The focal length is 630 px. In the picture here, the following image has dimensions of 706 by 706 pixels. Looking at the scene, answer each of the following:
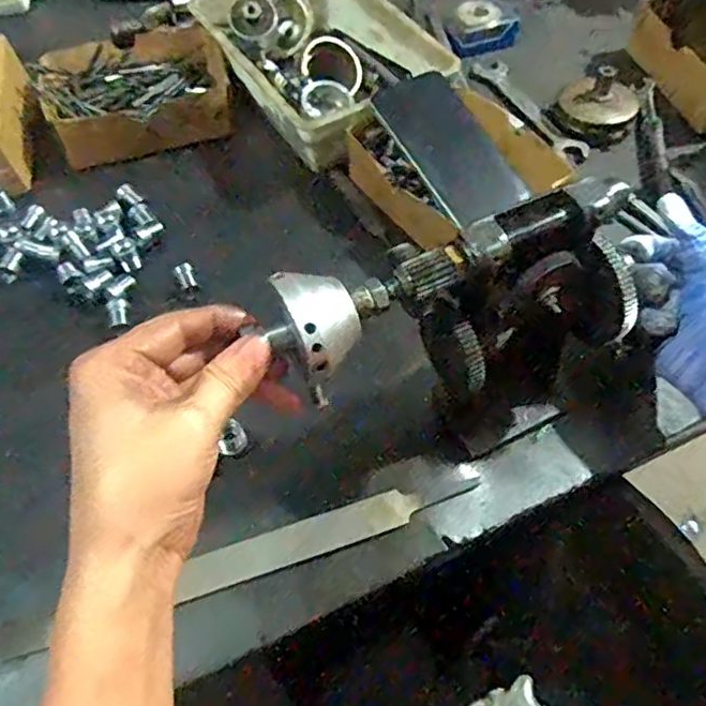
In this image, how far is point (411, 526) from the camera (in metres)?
0.403

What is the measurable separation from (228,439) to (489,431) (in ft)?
0.588

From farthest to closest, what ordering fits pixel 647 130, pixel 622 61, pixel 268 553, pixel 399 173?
pixel 622 61 → pixel 647 130 → pixel 399 173 → pixel 268 553

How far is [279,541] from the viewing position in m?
0.396

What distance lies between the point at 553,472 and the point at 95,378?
0.995ft

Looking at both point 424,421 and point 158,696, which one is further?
point 424,421

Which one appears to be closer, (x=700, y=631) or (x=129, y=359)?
(x=129, y=359)

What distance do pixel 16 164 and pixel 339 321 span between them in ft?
1.472

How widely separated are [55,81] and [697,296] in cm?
60.0

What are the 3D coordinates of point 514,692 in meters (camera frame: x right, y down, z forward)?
(0.117, 0.245, 0.454)

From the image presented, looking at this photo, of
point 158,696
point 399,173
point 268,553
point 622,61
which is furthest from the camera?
point 622,61

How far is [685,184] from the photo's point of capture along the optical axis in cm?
57.8

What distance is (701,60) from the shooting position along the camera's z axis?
0.612 m

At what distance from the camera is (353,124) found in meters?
0.550

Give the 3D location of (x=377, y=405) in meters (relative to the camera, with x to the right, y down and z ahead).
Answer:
(0.017, 0.037, 0.440)

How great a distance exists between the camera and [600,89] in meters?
0.614

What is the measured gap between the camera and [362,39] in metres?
0.687

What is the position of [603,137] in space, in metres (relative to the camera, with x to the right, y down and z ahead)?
(0.243, -0.209, 0.613)

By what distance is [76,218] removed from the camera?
1.820 ft

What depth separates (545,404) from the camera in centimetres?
44.6

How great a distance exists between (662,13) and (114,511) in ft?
2.256

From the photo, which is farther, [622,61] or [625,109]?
[622,61]

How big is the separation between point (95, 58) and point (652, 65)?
0.569 meters
